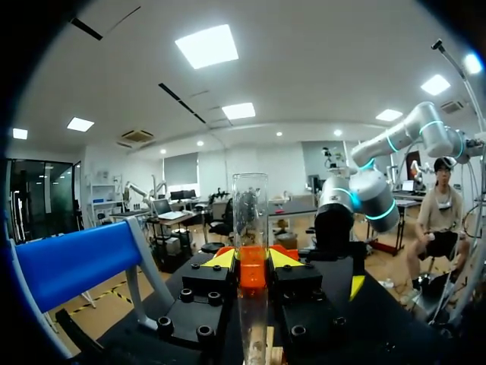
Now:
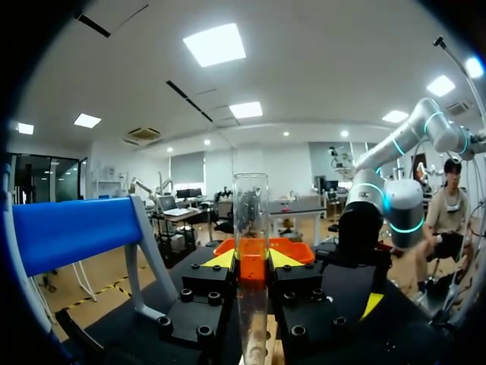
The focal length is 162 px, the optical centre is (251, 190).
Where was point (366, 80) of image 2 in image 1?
[360, 80]
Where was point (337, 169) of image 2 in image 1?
[331, 169]
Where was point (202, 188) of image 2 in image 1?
[196, 189]
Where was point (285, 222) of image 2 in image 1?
[280, 222]
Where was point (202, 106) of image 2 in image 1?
[195, 108]
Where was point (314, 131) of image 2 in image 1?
[307, 131]
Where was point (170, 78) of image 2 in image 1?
[162, 81]
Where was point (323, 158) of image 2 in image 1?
[316, 157]
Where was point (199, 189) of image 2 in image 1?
[193, 191]
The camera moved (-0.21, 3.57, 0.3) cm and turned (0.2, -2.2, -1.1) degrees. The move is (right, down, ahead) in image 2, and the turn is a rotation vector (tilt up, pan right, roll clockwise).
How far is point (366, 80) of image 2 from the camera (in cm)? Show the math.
In image 1: (360, 80)
Lens distortion: too large to triangulate
Depth by eye ~ 161.5 cm
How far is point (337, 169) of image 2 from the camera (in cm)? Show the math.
In image 1: (331, 169)
Lens distortion: too large to triangulate
Depth by eye ~ 207.2 cm
